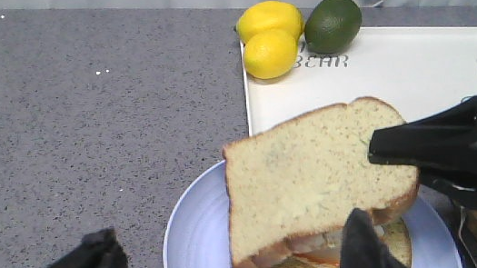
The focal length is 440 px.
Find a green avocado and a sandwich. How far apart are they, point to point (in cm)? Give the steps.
Green avocado: pixel (333, 24), depth ≈ 56.2 cm
Sandwich: pixel (297, 175), depth ≈ 32.1 cm
Offset across the image ≈ 19.8 cm
Depth offset = 56.2 - 32.1 = 24.1 cm
Straight-line distance = sqrt(offset across the image^2 + depth offset^2) = sqrt(19.8^2 + 24.1^2) = 31.2 cm
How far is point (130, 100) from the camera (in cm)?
52.1
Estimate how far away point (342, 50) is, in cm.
61.1
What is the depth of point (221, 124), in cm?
49.3
